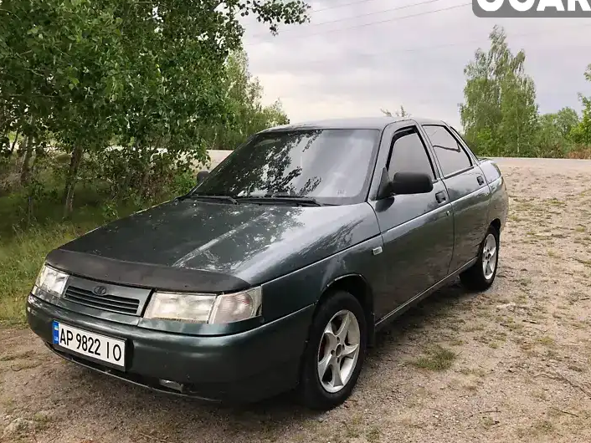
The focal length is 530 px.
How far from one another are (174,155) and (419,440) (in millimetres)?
7157

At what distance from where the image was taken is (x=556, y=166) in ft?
51.9

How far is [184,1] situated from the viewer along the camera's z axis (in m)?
9.25

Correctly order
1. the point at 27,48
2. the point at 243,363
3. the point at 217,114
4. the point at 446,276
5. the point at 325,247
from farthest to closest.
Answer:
1. the point at 217,114
2. the point at 27,48
3. the point at 446,276
4. the point at 325,247
5. the point at 243,363

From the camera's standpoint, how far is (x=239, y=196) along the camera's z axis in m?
3.67

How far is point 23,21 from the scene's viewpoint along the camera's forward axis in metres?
4.94

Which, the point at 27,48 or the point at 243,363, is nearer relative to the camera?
the point at 243,363

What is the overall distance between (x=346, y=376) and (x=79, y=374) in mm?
1762

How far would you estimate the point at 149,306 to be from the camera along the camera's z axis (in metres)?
2.53

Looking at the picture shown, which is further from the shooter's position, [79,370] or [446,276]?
[446,276]

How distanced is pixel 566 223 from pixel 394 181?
6036mm

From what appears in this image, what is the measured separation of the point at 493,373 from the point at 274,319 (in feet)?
5.84

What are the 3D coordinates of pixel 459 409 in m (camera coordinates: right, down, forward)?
(0.94, 1.08, 3.04)

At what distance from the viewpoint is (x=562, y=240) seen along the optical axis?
287 inches

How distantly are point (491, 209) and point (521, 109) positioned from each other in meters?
50.2

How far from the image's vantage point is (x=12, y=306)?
491 cm

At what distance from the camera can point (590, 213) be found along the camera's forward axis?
8905 mm

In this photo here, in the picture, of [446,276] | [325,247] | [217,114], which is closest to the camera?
[325,247]

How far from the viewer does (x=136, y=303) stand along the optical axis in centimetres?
257

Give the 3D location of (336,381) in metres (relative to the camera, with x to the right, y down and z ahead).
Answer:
(0.23, 0.93, 3.07)

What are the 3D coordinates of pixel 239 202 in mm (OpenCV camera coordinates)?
(-374, -127, 3550)

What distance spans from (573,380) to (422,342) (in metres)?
1.05

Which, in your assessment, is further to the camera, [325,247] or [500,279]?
[500,279]
